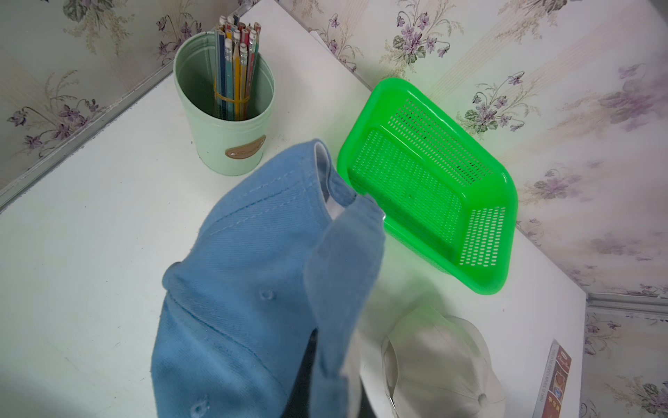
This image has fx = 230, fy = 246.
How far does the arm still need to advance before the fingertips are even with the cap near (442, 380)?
0.131 metres or so.

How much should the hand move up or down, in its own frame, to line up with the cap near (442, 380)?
The gripper should go 0.272 metres down.

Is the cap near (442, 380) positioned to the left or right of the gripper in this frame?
It's right for the cap near (442, 380).

